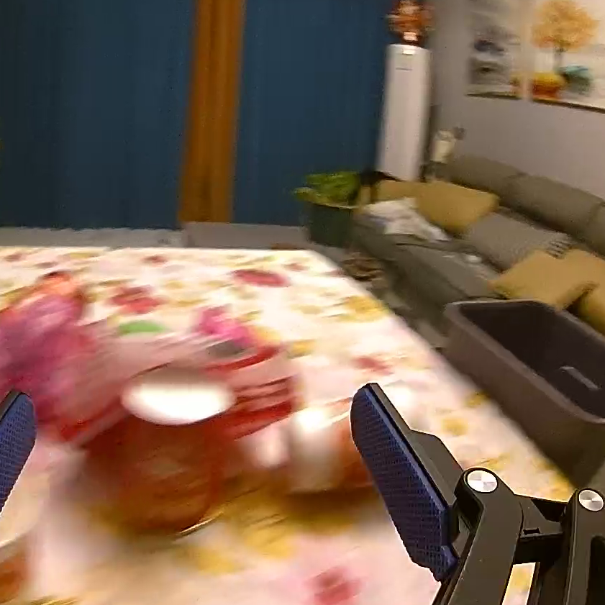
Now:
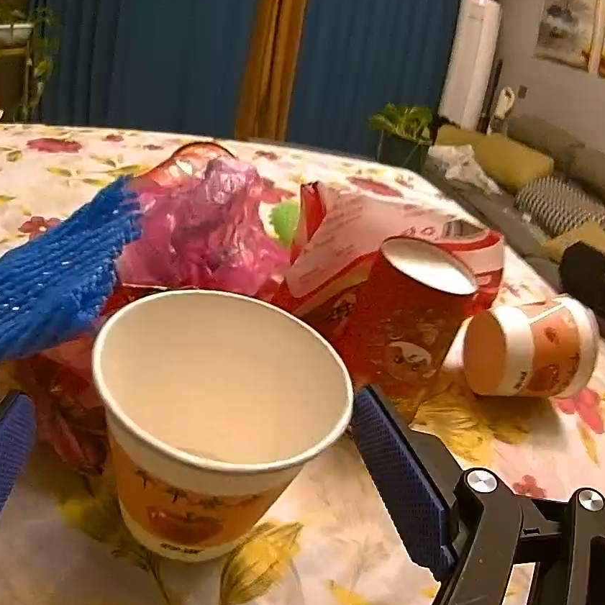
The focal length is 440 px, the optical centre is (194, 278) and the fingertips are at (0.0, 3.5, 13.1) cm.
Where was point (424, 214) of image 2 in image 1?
[176, 345]
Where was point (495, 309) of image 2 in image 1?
[300, 411]
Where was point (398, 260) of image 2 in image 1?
[143, 394]
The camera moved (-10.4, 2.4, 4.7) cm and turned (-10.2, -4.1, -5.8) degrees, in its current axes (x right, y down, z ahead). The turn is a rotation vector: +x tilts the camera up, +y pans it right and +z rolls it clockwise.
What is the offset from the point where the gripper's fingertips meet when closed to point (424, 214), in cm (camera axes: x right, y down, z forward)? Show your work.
Match in image 1: (176, 345)
Lens distortion: too large to triangulate
Depth by eye ≈ 19.2 cm
Right of the camera ≈ 11.2 cm
Down from the camera ≈ -3.1 cm
From the fingertips = (right, down, depth) − fingertips = (11.2, -3.1, 19.2) − (0.0, 3.5, 13.1) = (11.2, -6.6, 6.1) cm
Between the fingers? no
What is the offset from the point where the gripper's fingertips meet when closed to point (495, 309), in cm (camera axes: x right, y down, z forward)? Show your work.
Match in image 1: (300, 411)
Lens distortion: too large to triangulate
Depth by eye ≈ 21.5 cm
Right of the camera ≈ 17.8 cm
Down from the camera ≈ 1.9 cm
From the fingertips = (right, down, depth) − fingertips = (17.8, 1.9, 21.5) − (0.0, 3.5, 13.1) = (17.8, -1.6, 8.4) cm
Between the fingers? no
